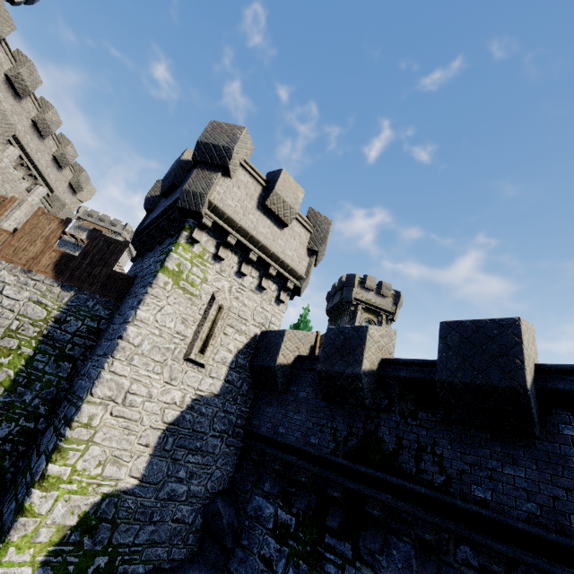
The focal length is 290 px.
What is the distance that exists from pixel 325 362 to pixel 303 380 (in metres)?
1.53

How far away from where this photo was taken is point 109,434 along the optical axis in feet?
22.6

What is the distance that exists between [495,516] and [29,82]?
1117 inches

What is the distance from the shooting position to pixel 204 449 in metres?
8.41

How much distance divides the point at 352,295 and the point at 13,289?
30368mm

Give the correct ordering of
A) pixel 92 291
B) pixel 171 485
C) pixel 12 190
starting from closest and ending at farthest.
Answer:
pixel 171 485 < pixel 92 291 < pixel 12 190

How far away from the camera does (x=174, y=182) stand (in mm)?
10914

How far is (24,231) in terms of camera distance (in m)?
9.65

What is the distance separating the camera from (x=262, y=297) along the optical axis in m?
10.7

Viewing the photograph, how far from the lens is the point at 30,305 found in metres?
8.90

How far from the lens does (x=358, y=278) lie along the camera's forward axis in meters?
35.8

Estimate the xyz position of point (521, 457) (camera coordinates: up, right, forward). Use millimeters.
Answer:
(-2786, 3824, 4680)

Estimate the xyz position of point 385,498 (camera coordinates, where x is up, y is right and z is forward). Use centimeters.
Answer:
(-423, 197, 575)

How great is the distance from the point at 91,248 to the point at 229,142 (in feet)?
19.9

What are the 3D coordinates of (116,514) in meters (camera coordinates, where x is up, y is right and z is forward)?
(-5.35, -4.02, 6.76)

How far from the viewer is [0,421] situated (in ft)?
25.3

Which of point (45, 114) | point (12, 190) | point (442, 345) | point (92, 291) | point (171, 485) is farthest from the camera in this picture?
point (45, 114)

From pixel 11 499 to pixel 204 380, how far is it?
478 cm

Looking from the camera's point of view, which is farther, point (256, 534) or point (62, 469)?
point (256, 534)

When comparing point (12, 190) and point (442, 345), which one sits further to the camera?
point (12, 190)

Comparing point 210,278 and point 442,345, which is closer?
point 442,345

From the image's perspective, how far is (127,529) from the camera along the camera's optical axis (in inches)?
271

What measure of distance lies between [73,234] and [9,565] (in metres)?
67.5
